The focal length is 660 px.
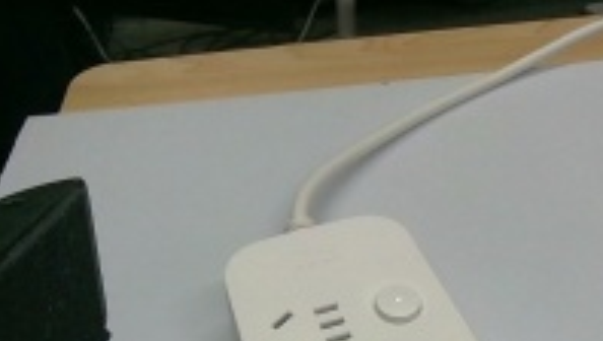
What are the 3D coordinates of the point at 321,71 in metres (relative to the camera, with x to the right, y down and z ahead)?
(0.014, -0.064, 0.443)

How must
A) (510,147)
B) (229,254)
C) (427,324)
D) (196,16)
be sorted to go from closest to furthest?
(427,324) → (229,254) → (510,147) → (196,16)

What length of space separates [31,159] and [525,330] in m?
0.266

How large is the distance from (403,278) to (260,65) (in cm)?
26.7

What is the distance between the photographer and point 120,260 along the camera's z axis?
28.7 cm

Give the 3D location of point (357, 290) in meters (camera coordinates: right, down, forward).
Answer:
(0.019, 0.041, 0.219)

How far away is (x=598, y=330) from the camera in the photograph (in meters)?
0.231

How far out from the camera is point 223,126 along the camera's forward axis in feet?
1.210

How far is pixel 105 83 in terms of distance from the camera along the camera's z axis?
46.5 centimetres

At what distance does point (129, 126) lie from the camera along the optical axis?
1.238ft

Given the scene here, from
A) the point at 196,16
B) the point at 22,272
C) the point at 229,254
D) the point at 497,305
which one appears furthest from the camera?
the point at 196,16

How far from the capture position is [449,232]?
28.2cm

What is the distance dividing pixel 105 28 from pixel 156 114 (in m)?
1.802

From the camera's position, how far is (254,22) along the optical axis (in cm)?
208.1

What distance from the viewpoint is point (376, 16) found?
7.036 ft

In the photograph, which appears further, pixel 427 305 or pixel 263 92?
pixel 263 92

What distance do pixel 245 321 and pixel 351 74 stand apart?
0.251 meters

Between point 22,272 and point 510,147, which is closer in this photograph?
point 22,272

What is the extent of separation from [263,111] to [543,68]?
168 millimetres

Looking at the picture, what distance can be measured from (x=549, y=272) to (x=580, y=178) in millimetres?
68

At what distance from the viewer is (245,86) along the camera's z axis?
43.6 cm

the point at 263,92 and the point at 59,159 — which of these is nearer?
the point at 59,159

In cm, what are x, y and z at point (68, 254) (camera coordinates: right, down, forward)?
(-2.9, 1.1, 8.5)
